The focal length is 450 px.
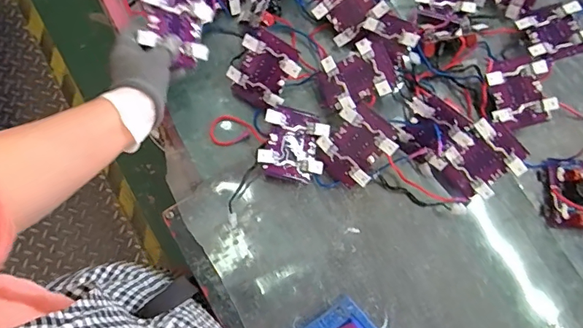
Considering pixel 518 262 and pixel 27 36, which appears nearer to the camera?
pixel 518 262

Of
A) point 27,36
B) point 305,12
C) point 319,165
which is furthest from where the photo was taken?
point 27,36

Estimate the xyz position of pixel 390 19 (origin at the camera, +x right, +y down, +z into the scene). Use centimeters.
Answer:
(13.8, -20.3, 63.5)

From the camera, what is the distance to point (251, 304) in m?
0.580

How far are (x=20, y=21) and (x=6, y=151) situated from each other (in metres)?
1.313

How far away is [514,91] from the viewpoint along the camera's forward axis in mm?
623

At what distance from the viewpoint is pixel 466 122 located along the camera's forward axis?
1.862 feet

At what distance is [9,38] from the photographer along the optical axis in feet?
4.742

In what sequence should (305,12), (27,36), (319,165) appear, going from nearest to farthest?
1. (319,165)
2. (305,12)
3. (27,36)

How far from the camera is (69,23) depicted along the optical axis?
1.456 m

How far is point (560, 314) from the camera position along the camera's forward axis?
1.961 feet

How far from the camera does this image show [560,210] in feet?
2.035

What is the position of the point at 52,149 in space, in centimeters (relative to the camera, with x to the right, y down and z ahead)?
(-22.3, -1.3, 42.3)

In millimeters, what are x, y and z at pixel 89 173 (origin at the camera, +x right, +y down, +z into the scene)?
(-204, 10, 458)

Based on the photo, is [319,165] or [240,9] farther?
[240,9]

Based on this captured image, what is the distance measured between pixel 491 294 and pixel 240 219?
0.348m

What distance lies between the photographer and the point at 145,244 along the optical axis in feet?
4.486

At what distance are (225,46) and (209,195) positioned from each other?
22.4 centimetres

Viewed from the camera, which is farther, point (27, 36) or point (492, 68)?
point (27, 36)

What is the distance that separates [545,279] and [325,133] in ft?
1.166

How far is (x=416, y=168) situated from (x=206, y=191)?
29.3 centimetres

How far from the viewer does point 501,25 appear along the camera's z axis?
0.682 metres

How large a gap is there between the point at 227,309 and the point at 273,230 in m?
0.116
